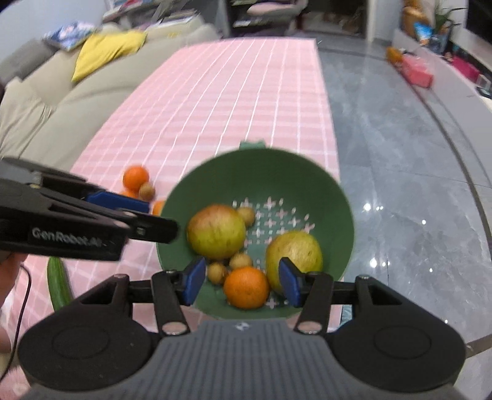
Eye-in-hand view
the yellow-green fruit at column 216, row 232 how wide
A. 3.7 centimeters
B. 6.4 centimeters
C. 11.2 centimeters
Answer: B.
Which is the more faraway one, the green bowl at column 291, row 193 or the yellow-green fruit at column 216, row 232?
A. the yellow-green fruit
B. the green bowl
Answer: B.
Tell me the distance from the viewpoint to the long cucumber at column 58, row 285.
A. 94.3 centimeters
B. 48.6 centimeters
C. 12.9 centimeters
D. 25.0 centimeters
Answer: D.
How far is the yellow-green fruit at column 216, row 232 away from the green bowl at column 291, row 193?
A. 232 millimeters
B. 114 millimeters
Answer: B.
